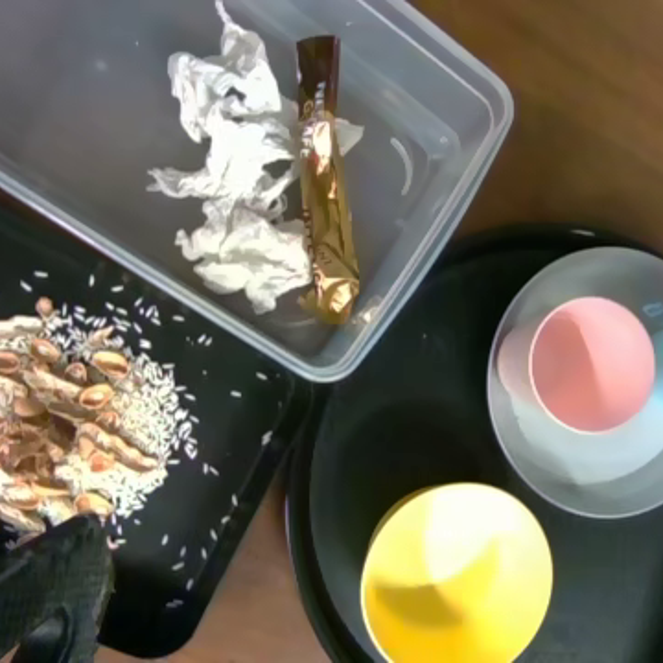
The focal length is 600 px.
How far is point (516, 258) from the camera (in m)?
0.417
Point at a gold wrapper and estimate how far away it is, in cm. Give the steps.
Pixel: (326, 185)
Endpoints: (326, 35), (330, 323)
Apparent span = √((330 − 326)² + (323 − 35)²) = 288 px
True span ≈ 16.3 cm
Depth = focal length × true span / apparent span = 600 × 16.3 / 288 = 34.0 cm
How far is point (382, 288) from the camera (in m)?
0.373
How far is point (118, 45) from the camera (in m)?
0.358
